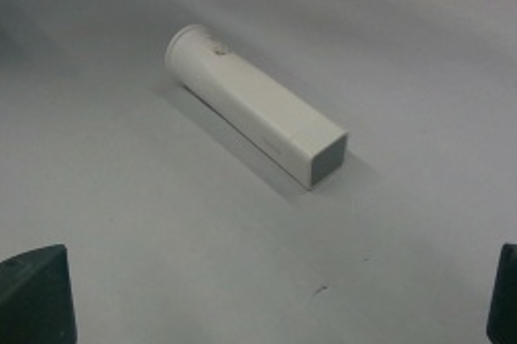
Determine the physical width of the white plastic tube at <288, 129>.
0.9 in.
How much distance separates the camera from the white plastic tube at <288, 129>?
6.3 in.
